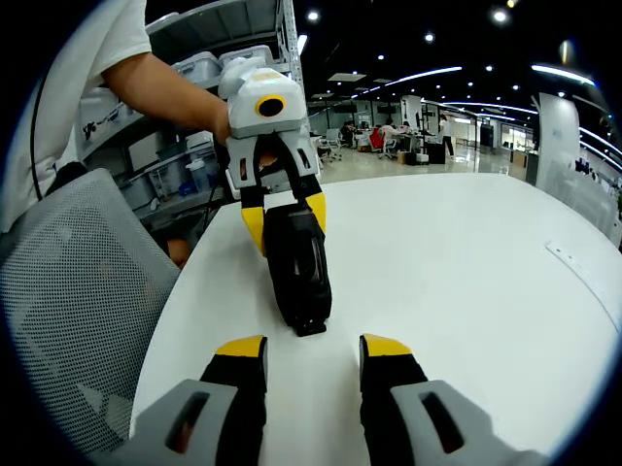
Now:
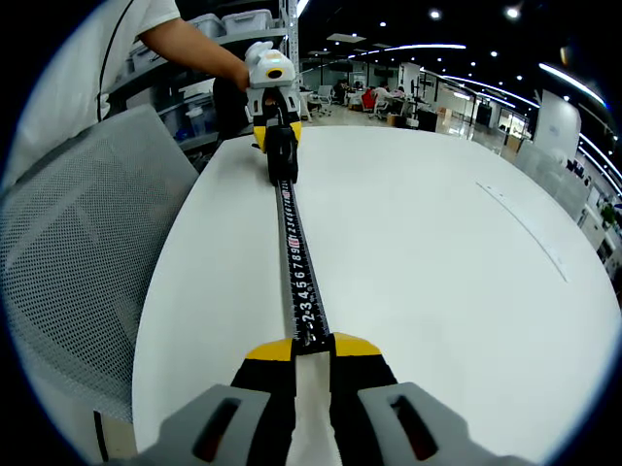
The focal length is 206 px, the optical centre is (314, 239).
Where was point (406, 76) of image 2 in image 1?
[409, 109]
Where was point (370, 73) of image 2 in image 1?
[374, 111]
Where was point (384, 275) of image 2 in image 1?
out of view
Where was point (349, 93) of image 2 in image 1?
[356, 135]
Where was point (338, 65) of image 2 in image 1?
[342, 107]
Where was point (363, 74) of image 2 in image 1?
[368, 113]
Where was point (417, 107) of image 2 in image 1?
[424, 140]
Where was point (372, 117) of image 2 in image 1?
[382, 157]
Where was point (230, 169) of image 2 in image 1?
[219, 267]
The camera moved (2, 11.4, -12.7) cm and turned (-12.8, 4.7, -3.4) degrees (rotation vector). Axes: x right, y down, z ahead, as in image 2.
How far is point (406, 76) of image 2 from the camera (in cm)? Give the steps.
Match in image 1: (409, 109)
Lens distortion: too large to triangulate
Depth ≈ 390.0 cm
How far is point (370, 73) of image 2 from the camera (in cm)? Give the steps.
Match in image 1: (374, 111)
Lens distortion: too large to triangulate
Depth ≈ 443.3 cm
